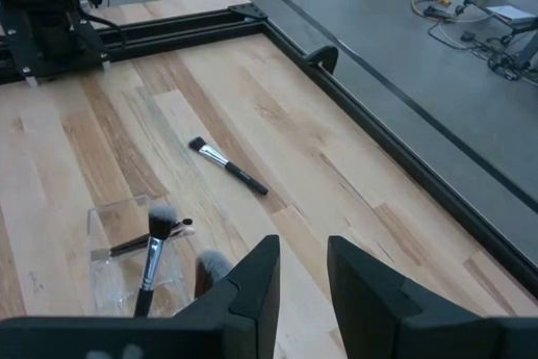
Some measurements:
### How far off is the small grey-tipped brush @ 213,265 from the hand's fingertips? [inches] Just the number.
5

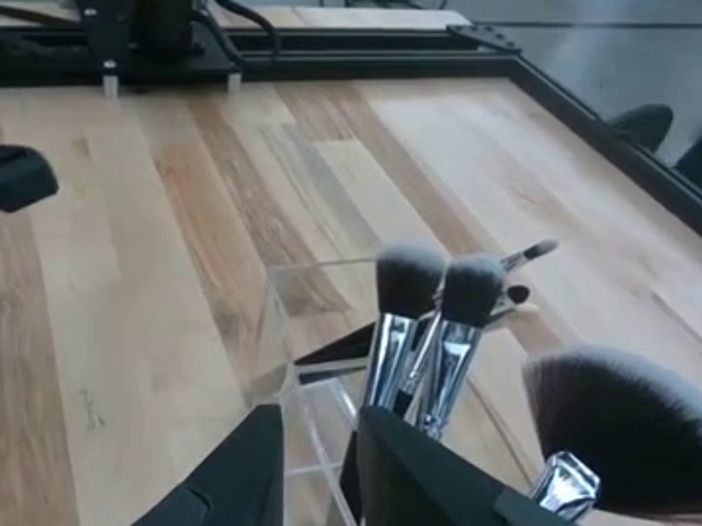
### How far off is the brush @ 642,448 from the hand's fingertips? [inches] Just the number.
4

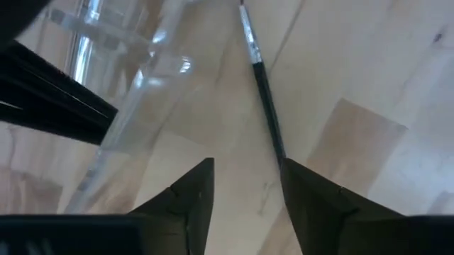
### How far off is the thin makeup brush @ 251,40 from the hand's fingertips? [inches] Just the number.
3

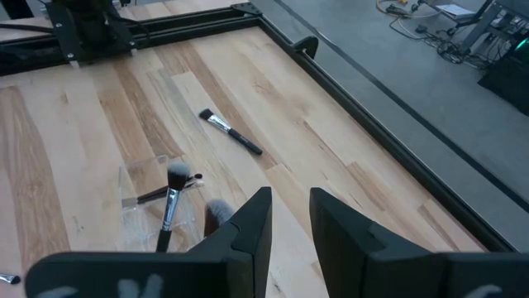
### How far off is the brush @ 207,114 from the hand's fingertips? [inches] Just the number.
15

